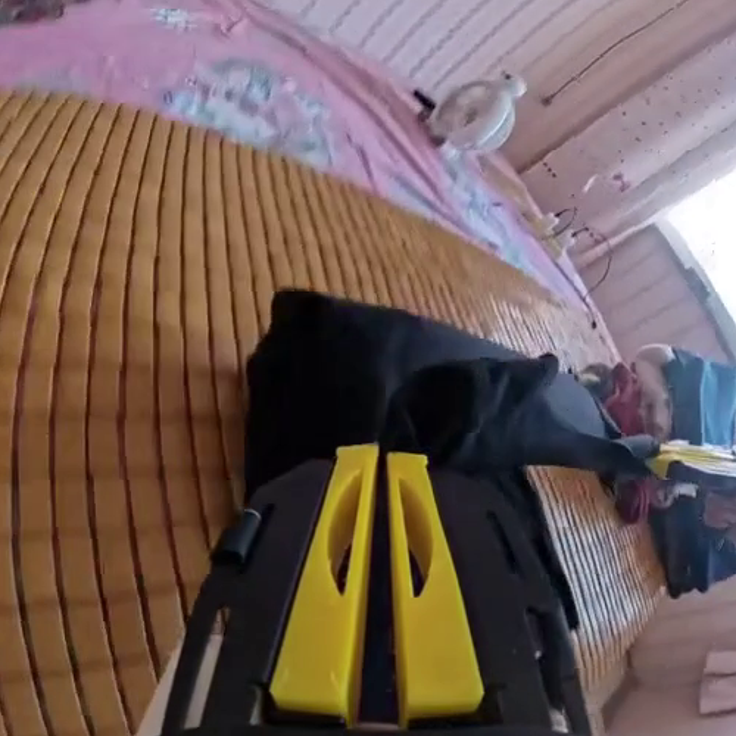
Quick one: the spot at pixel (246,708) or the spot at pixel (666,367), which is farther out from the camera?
the spot at pixel (666,367)
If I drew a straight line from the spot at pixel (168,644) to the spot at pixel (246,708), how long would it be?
232mm
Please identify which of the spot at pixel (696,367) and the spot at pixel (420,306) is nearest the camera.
the spot at pixel (420,306)
